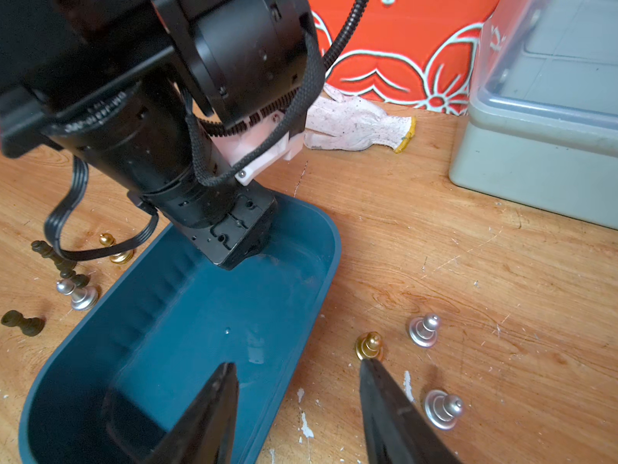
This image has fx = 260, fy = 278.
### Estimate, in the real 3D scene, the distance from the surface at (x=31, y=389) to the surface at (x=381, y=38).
about 58.2 centimeters

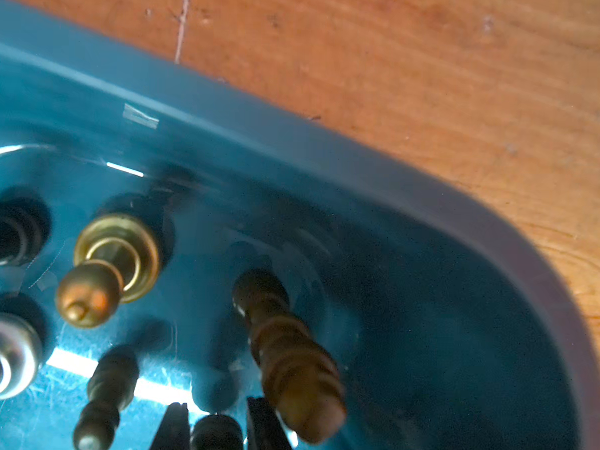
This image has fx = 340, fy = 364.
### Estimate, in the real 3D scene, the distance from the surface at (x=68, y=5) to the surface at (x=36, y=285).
about 8.0 centimeters

